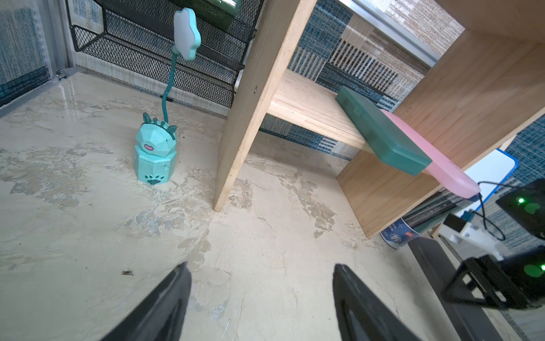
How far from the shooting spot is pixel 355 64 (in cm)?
57.5

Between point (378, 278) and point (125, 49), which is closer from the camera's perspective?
point (378, 278)

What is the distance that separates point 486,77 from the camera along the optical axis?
0.336 metres

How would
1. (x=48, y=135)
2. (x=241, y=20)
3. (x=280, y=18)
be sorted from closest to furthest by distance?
(x=280, y=18)
(x=48, y=135)
(x=241, y=20)

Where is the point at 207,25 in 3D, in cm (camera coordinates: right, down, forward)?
(-13.5, -31.9, 46.1)

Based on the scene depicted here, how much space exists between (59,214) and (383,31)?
29.04 inches

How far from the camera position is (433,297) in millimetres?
421

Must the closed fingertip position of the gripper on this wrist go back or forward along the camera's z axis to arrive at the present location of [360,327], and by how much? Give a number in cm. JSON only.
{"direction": "back", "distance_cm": 2.0}

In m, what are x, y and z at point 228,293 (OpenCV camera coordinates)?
(-0.049, 0.165, 0.262)

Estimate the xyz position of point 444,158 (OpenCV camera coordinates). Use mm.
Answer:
(316, -12, 332)

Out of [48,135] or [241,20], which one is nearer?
[48,135]

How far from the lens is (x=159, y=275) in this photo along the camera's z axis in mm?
244

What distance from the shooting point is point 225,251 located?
11.86 inches

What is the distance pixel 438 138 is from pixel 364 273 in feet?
0.968

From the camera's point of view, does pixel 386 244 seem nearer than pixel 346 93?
No

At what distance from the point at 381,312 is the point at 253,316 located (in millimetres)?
247

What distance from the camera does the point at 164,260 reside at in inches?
10.16

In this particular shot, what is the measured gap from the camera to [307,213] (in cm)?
44.2

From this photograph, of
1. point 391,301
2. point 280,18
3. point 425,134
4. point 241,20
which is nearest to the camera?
point 280,18

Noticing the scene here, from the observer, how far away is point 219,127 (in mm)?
544

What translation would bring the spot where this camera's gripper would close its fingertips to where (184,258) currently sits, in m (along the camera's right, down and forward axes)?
(-0.112, 0.073, 0.174)

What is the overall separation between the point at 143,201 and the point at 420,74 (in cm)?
82.7

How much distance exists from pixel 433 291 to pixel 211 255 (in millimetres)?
508

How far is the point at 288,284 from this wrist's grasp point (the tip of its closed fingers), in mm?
251

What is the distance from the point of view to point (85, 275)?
8.50 inches

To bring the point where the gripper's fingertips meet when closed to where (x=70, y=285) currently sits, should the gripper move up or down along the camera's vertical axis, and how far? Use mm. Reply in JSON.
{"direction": "down", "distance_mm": 71}

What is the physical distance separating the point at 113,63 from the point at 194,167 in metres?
0.350
